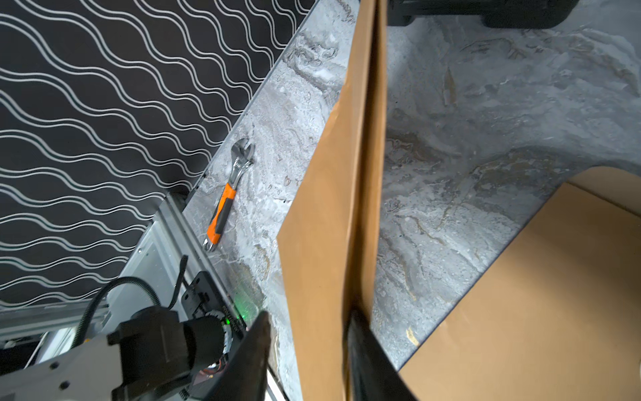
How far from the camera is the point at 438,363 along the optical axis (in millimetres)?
227

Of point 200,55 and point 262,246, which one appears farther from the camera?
point 200,55

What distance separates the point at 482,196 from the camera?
24.1 cm

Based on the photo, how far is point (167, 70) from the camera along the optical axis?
37.7 cm

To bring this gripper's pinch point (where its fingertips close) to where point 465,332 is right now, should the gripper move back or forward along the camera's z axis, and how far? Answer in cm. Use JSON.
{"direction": "forward", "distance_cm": 12.7}

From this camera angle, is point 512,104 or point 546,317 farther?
point 512,104

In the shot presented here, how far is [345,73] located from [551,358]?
384 millimetres

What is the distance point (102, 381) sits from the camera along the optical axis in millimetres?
200

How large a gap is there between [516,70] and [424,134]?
0.11 meters

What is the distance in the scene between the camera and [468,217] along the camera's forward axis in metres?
0.24

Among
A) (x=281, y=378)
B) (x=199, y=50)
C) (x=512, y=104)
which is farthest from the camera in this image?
(x=199, y=50)

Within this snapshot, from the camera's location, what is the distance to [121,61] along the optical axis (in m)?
0.33

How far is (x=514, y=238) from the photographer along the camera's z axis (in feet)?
0.73

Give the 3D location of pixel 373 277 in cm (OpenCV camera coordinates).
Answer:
(2.8, 3.3, 9.9)

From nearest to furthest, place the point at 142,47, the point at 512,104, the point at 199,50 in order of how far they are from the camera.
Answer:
the point at 512,104 → the point at 142,47 → the point at 199,50

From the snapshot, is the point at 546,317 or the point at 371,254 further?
the point at 546,317

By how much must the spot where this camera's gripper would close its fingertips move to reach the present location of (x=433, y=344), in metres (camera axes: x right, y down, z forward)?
(0.127, 0.092, 0.137)

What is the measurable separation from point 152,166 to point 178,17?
9.88 inches

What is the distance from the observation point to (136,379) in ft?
0.70

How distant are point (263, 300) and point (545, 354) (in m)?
0.31

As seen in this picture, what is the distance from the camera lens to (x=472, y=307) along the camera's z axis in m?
0.22

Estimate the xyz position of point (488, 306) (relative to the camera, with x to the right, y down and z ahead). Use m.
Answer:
(0.174, 0.101, 0.219)

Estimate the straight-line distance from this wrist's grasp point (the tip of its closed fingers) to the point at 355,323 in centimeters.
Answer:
2.1

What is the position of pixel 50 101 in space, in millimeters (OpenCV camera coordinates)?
(-358, -122, 307)

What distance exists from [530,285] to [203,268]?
444mm

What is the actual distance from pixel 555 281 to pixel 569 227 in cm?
4.8

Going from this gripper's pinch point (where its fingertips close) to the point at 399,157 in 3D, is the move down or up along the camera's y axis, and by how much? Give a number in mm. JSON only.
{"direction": "up", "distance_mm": 97}
